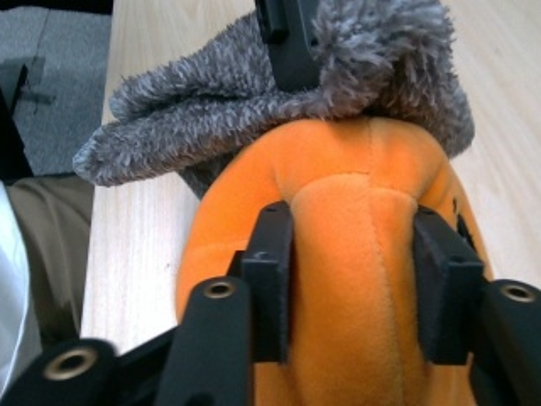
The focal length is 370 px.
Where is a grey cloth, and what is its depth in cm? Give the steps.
Location: (193, 109)
Endpoints: (117, 118), (451, 68)
Apparent span = √((451 − 117)² + (118 − 68)²) = 338 px
Physical span ≈ 11.4 cm
Depth = focal length × physical span / apparent span = 370 × 11.4 / 338 = 12.5 cm
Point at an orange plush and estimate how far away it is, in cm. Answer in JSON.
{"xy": [355, 170], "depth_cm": 8.8}
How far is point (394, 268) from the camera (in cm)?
8.2
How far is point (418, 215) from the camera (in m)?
0.090
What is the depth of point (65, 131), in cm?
108.0
